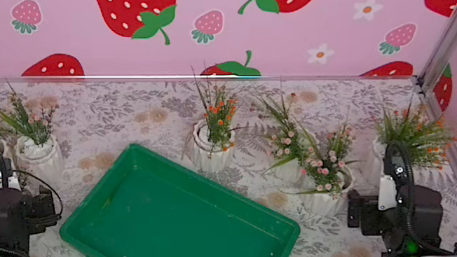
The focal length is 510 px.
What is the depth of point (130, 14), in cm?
112.8
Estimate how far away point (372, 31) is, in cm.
117.0
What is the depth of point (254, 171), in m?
1.068
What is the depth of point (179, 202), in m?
1.019
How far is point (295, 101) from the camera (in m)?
1.200
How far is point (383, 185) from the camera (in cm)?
86.3
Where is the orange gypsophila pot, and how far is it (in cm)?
(213, 138), 104.3 cm
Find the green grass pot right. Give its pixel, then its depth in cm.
(418, 136), 96.2 cm
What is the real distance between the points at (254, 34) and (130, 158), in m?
0.414
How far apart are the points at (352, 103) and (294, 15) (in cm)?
25.4
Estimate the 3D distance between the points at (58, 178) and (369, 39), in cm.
77.7
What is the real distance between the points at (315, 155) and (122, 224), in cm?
39.7
